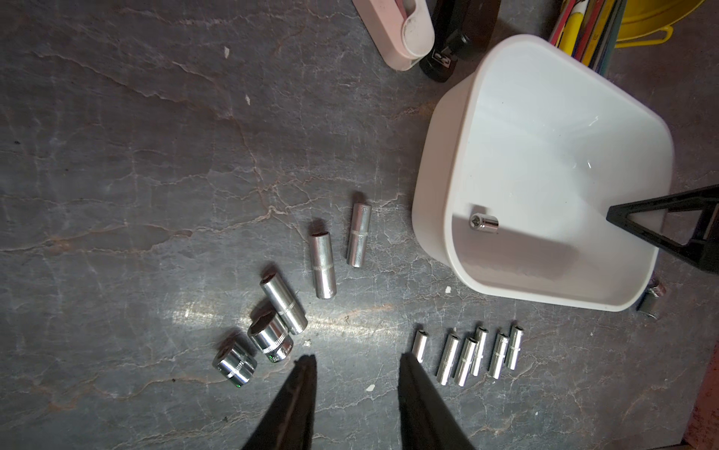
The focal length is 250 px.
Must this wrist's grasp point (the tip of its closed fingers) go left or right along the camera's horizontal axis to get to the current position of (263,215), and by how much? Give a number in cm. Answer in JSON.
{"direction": "left", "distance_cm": 7.0}

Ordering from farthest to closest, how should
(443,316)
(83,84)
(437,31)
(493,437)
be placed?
(493,437)
(443,316)
(437,31)
(83,84)

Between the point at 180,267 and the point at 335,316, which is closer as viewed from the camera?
the point at 180,267

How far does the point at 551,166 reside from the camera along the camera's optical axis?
0.880ft

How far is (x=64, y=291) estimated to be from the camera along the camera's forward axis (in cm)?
15.8

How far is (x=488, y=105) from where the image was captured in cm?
22.6

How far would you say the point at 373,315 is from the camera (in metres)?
0.232

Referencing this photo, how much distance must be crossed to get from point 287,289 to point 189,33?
0.565ft

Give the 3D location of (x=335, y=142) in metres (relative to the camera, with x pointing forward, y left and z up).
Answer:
(0.199, 0.017, 0.060)

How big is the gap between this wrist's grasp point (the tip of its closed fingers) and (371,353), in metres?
0.156

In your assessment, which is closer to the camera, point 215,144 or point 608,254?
point 215,144

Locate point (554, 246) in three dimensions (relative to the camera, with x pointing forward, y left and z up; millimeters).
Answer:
(289, -226, -25)

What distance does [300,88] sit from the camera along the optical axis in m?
0.185

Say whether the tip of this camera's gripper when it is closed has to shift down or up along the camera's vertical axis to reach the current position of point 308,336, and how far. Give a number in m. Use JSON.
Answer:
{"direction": "down", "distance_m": 0.040}

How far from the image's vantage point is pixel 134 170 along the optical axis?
0.161m

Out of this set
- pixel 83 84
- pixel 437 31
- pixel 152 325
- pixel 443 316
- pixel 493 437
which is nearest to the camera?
pixel 83 84

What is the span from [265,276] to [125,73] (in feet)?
0.489

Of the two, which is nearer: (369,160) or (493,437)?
(369,160)

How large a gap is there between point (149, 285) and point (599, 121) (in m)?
0.372

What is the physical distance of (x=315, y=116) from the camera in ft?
0.628

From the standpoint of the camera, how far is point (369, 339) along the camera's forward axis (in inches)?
9.21

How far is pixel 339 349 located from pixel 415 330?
0.255ft

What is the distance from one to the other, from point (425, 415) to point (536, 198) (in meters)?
0.279

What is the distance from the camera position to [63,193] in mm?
152

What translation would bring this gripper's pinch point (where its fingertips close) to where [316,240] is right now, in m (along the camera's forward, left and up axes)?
(0.095, 0.030, 0.038)

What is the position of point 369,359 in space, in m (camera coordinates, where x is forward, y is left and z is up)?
(0.237, -0.012, -0.120)

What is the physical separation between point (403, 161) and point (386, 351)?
16.6 cm
